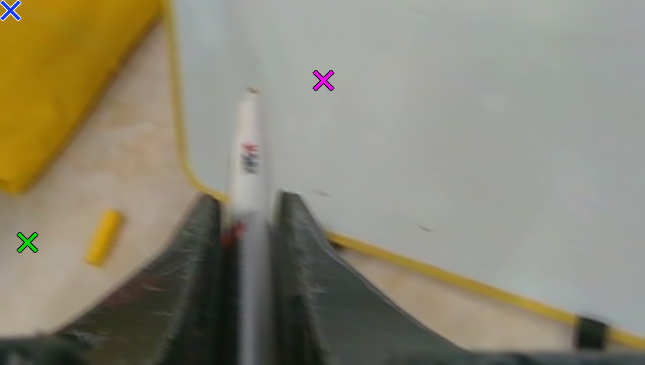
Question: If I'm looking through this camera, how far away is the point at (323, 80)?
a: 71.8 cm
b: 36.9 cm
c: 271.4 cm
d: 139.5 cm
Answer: b

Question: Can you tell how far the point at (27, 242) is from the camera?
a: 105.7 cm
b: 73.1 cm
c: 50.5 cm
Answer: c

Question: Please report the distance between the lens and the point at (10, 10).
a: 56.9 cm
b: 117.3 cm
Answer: a

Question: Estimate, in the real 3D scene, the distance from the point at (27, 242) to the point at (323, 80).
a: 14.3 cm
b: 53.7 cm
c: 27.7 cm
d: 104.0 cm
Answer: c

